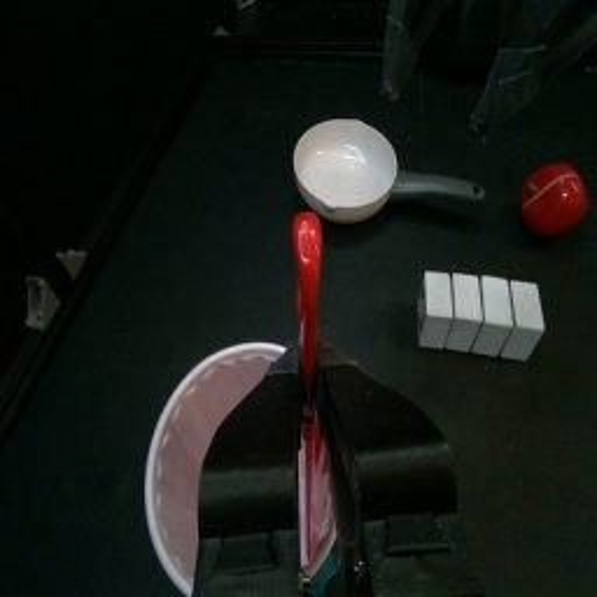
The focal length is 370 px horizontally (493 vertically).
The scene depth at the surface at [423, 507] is 7.1 cm.
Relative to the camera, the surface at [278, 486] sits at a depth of 7.0 cm.
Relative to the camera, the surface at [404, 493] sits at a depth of 7.1 cm.
